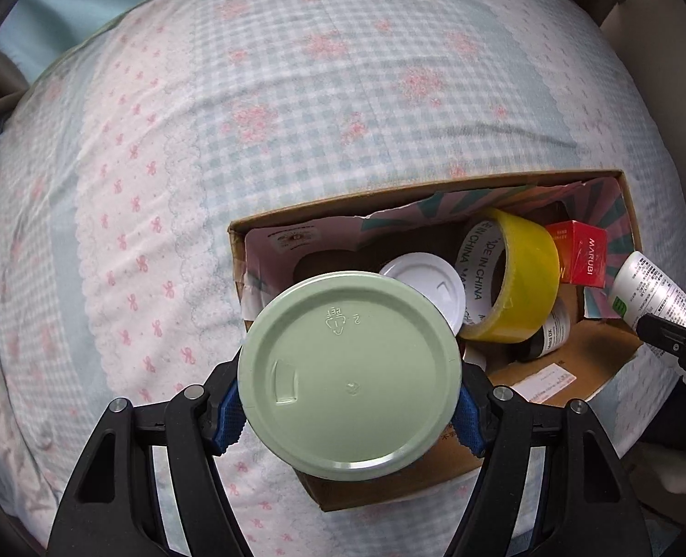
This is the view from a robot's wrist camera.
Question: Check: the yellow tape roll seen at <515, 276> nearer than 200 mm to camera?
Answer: yes

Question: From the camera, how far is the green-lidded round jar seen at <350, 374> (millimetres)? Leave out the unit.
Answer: 81

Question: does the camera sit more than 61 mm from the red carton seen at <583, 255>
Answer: yes

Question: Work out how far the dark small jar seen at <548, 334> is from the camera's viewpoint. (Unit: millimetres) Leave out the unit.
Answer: 182

